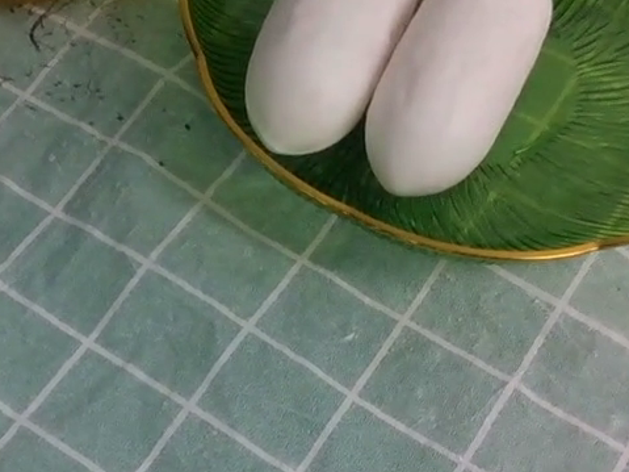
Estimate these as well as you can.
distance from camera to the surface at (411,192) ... 50.0 cm
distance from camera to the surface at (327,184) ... 51.4 cm
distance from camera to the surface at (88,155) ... 51.8 cm
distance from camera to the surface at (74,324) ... 47.2 cm
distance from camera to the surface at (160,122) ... 53.0 cm
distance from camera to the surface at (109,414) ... 45.0 cm
